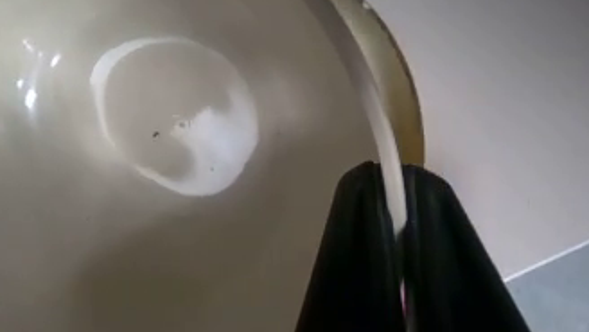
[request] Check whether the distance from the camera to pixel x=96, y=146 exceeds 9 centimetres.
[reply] yes
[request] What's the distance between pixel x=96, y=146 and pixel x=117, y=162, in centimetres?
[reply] 0.8 centimetres
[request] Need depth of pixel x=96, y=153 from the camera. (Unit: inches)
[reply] 7.8 inches
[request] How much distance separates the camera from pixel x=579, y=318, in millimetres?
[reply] 532 millimetres
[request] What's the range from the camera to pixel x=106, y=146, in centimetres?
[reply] 19.9 centimetres
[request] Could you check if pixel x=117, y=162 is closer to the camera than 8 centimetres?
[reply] no
